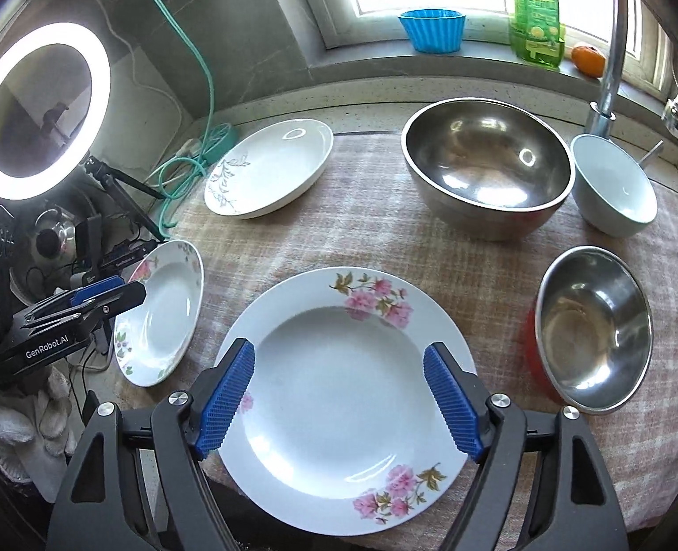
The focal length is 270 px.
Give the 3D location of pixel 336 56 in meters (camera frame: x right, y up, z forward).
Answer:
(-0.004, 0.400, 0.380)

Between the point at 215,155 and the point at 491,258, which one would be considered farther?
the point at 215,155

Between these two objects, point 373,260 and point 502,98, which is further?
point 502,98

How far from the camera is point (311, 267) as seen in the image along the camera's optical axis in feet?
0.82

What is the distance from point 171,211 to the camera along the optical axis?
17.43 inches

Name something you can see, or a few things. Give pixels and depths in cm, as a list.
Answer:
- pink-flowered white plate [336, 418]: 17.7 cm

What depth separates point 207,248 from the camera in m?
0.31

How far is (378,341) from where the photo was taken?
192mm

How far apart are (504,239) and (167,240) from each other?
48.3 cm

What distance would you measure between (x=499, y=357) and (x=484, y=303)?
4.3 cm

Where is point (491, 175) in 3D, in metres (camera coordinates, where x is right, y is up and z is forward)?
(0.129, 0.085, 0.194)

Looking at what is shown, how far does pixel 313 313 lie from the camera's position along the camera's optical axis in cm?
20.8

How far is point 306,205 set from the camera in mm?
287

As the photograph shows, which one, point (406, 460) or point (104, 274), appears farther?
point (104, 274)

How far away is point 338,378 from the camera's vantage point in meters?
0.19

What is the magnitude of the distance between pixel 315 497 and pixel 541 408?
0.561 ft

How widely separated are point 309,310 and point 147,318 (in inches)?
9.65

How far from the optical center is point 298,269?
0.25 m
